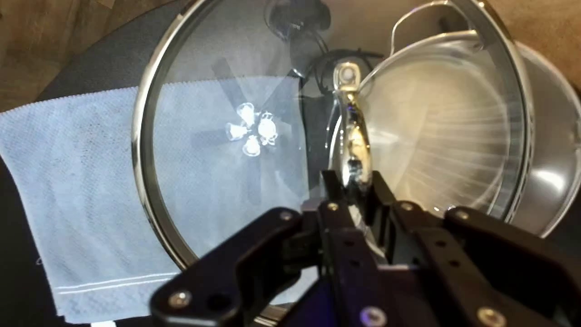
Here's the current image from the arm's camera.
Which lies at a shorter distance from the camera: pixel (109, 285) or pixel (405, 291)? Return JSON.
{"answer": "pixel (405, 291)"}
Is pixel (400, 204) nearer the camera than pixel (347, 286), or is it the reverse? Return JSON.
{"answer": "pixel (347, 286)"}
What depth would a depth sensor at the camera report for pixel (568, 57) in m? Return JSON.
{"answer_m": 1.093}
Pixel (262, 173) closer than 0.97 m to the lens? Return JSON.
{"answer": true}
how far away is pixel (199, 198) from the camera in this shot
Give it in m. Return JSON.
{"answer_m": 0.469}
